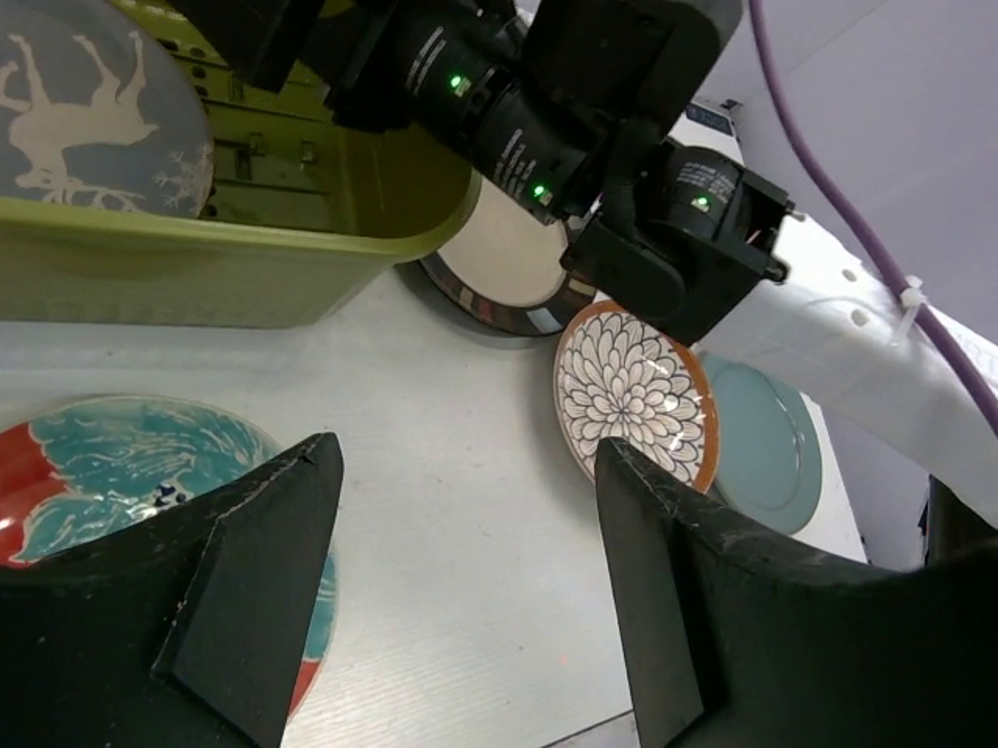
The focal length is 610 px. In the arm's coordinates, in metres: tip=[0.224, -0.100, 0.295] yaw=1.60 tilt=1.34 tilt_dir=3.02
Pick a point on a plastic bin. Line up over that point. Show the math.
Plastic bin: at (320, 206)
Going straight down, the gripper lands at: (217, 562)
Gap right in the picture ≈ 0.021 m
Gap up in the picture ≈ 0.251 m
Picture right, in the arm's axes = (cos(yaw), sin(yaw)) = (cos(1.60), sin(1.60)) = (-0.029, 1.000)
Picture up, in the arm's axes = (-sin(yaw), cos(yaw)) = (-1.000, -0.029)
Move = gap right * picture right + gap up * picture up = 0.021 * (-0.029, 1.000) + 0.251 * (-1.000, -0.029) = (-0.252, 0.014) m
New position = tip + move = (0.224, -0.100) + (-0.252, 0.014) = (-0.028, -0.086) m
Length of the move = sqrt((-0.252)^2 + 0.014^2) = 0.252 m
Already lined up (within 0.02 m)? 0.252 >= 0.02, so no
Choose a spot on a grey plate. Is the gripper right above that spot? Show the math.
Grey plate: at (105, 128)
Going straight down, the gripper lands at: (217, 562)
Gap right in the picture ≈ -0.116 m
Gap up in the picture ≈ 0.234 m
Picture right, in the arm's axes = (cos(yaw), sin(yaw)) = (cos(1.60), sin(1.60)) = (-0.029, 1.000)
Picture up, in the arm's axes = (-sin(yaw), cos(yaw)) = (-1.000, -0.029)
Move = gap right * picture right + gap up * picture up = -0.116 * (-0.029, 1.000) + 0.234 * (-1.000, -0.029) = (-0.231, -0.123) m
New position = tip + move = (0.224, -0.100) + (-0.231, -0.123) = (-0.007, -0.223) m
Length of the move = sqrt((-0.231)^2 + (-0.123)^2) = 0.262 m
Lined up (within 0.02 m)? 0.262 >= 0.02, so no
